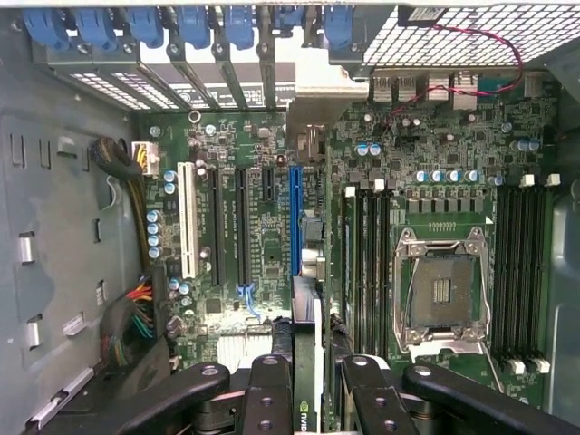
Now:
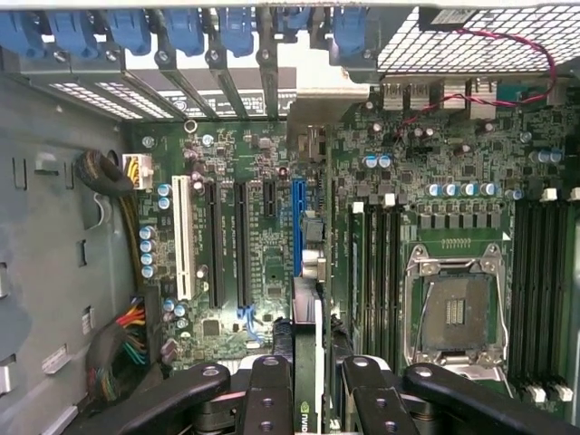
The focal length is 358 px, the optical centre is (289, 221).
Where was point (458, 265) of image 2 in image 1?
[443, 246]
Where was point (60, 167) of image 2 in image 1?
[78, 150]
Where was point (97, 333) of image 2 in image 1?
[109, 305]
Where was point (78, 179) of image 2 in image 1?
[93, 163]
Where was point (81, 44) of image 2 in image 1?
[102, 38]
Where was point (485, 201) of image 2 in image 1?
[469, 187]
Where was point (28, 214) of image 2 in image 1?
[51, 191]
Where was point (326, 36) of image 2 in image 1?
[318, 32]
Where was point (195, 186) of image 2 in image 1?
[198, 172]
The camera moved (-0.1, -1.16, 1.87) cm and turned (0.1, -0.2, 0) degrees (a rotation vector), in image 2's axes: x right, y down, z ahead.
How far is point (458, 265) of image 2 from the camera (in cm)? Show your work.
Same point in image 1: (443, 246)
Lens distortion: small
Corrected for the turn = (443, 246) rotated by (-0.1, 0.2, 0) degrees = (445, 247)
Disparity in y = 247 - 265 = -18 px
Pixels from centre = 247 - 221 = 26 px
Depth = (focal length * move down - pixels from centre * move ahead) / disparity = (358 * (-1.16) - 26 * 1.87) / (-18) = (-415.28 - 48.62) / (-18) = -463.9 / (-18) = 25.8 cm
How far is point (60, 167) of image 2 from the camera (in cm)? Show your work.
Same point in image 1: (78, 150)
Lens distortion: small
Corrected for the turn = (78, 150) rotated by (-0.1, 0.2, 0) degrees = (80, 151)
Disparity in x = 80 - 60 = 20 px
Pixels from centre = 80 - 289 = -209 px
Depth = (focal length * move right - pixels from centre * move ahead) / disparity = (358 * (-0.1) - (-209) * 1.87) / 20 = (-35.8 - (-390.83)) / 20 = 355.03 / 20 = 17.8 cm
